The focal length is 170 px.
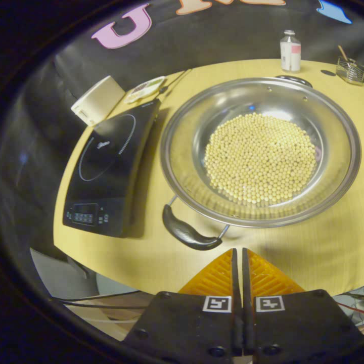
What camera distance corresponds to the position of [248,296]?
65 millimetres

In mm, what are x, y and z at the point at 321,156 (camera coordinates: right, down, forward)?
(204, -48, 176)

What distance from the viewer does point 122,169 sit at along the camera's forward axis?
0.995 feet

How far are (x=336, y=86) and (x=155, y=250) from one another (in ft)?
2.103

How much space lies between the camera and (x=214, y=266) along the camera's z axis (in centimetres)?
10.7

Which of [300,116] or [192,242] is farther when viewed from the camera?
[300,116]

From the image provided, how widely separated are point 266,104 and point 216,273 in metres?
0.308

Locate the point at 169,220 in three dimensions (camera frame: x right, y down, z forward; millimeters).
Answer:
(-17, 54, 197)

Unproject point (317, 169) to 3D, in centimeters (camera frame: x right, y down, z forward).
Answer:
(19.2, -2.3, 17.6)

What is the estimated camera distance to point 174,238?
9.94 inches

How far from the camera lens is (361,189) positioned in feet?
0.433

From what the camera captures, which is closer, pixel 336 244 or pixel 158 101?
pixel 336 244

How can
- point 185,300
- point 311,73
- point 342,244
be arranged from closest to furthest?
1. point 185,300
2. point 342,244
3. point 311,73

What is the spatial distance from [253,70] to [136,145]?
0.454m

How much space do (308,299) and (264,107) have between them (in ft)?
1.060

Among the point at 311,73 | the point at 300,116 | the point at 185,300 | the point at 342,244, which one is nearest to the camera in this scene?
the point at 185,300

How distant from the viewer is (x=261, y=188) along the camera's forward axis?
211 mm

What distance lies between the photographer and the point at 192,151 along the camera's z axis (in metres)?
0.273

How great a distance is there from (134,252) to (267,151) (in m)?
0.316

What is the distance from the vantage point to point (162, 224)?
27.3cm

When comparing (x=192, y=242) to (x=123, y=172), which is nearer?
(x=192, y=242)

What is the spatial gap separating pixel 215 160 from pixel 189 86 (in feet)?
1.211

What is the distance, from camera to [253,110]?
26.1 centimetres
